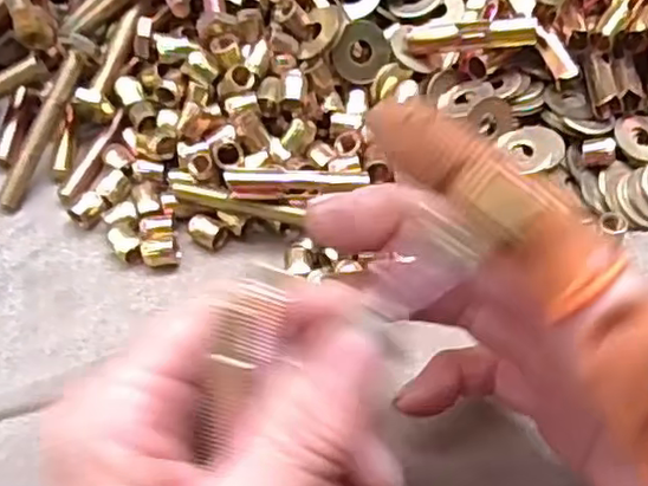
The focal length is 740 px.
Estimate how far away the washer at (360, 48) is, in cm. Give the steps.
Endpoints: (381, 29), (339, 75)
Actual size ≈ 2.3 cm
Size in the image = √((381 - 339)² + (75 - 29)²) = 62 px
Distance = focal length · actual size / size in the image = 740 · 2.3 / 62 = 27.5 cm
